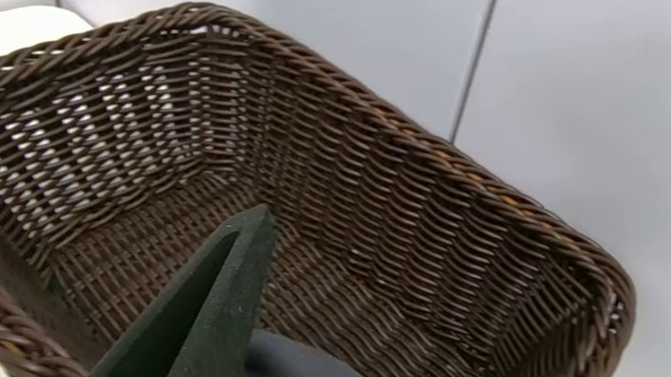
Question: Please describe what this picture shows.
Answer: The picture shows a dark gripper reaching over a brown woven basket that stands on a pale surface with a dark seam.

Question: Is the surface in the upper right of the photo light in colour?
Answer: Yes, it is.

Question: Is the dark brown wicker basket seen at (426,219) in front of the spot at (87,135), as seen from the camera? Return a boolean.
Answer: true

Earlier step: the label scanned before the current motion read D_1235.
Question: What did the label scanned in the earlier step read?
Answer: The scanned label read D_1235.

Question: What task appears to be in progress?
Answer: The gripper appears to be reaching into a woven basket, perhaps to place or retrieve something.

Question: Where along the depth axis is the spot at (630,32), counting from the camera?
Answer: About 22.8 cm from the camera.

